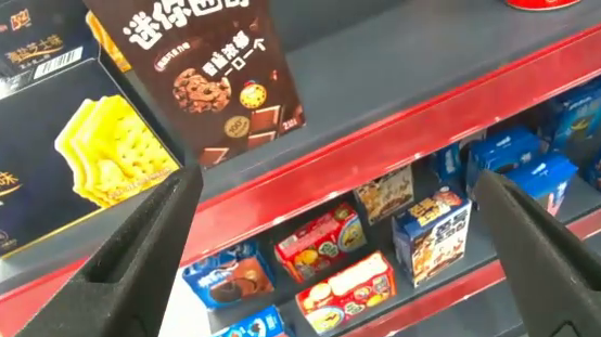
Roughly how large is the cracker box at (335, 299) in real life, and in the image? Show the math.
Physical size ≈ 14.8 cm
Edges: (305, 316), (392, 270)
Apparent size = √((392 - 305)² + (316 - 270)²) = 98 px
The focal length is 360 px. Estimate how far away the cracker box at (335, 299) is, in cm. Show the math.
Distance from the camera = focal length · physical size / apparent size = 360 · 14.8 / 98 = 54.4 cm
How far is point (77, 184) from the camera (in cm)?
25.9
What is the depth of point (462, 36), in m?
0.306
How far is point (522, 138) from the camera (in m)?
0.565
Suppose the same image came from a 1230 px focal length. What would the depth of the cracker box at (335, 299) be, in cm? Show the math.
Distance from the camera = focal length · physical size / apparent size = 1230 · 14.8 / 98 = 185.8 cm
